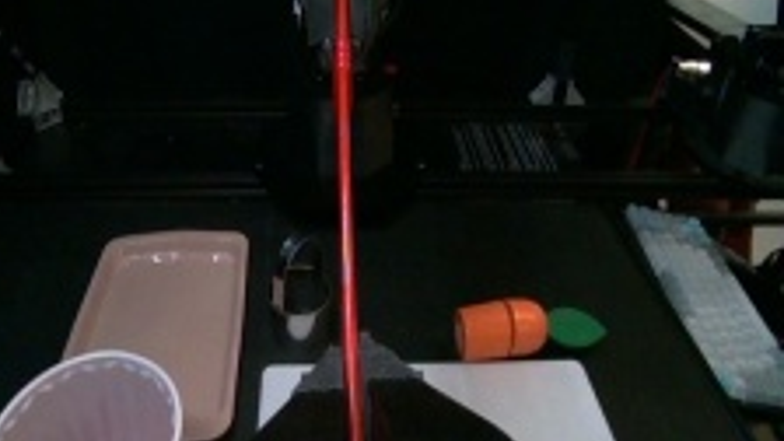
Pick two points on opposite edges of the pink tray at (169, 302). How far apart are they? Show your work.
Physical size ~ 14.9 cm
Opposite edges: (74, 323), (241, 340)
Size in pixels = sqrt((241 - 74)**2 + (340 - 323)**2) = 168 px
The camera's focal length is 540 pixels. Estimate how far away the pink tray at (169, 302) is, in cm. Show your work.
Distance = focal length * physical size / size in pixels = 540 * 14.9 / 168 = 47.9 cm
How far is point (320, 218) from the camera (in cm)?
59.9
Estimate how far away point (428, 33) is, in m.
0.830
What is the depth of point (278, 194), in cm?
61.8
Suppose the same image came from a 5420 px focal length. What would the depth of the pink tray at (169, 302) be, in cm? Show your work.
Distance = focal length * physical size / size in pixels = 5420 * 14.9 / 168 = 480.7 cm
